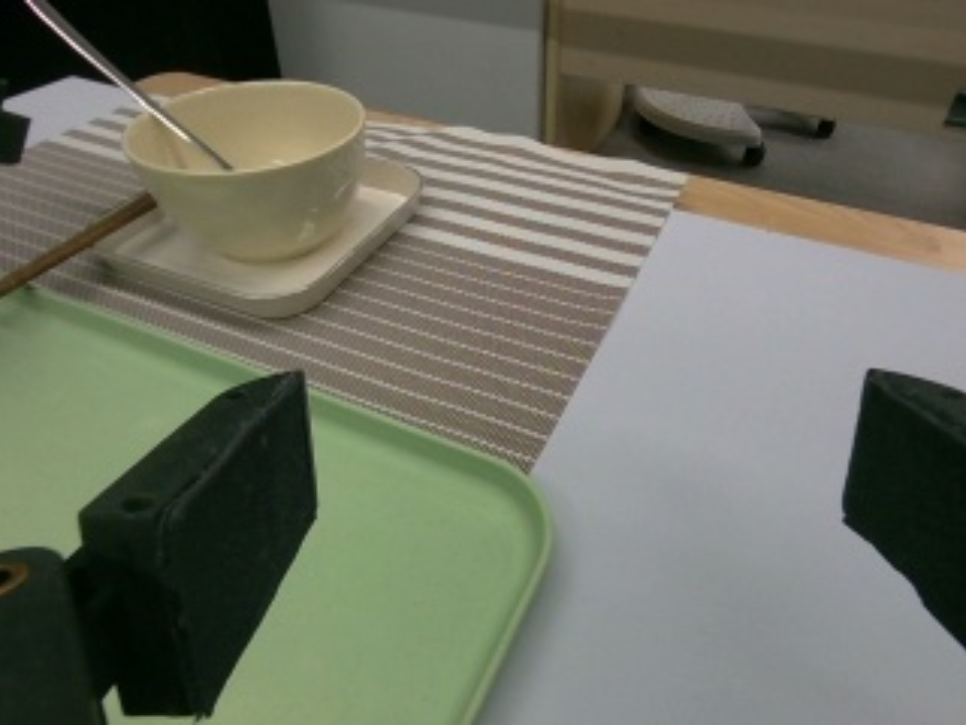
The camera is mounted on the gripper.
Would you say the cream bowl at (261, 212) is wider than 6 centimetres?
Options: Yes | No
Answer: Yes
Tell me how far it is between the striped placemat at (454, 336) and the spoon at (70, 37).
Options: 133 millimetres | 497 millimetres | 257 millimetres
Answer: 257 millimetres
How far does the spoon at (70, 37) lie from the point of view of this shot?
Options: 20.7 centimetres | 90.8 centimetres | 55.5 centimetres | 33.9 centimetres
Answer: 33.9 centimetres
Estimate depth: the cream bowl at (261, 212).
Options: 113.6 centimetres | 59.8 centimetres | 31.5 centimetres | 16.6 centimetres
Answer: 31.5 centimetres
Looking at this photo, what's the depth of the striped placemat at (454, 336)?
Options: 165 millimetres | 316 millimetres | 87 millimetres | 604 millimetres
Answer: 316 millimetres
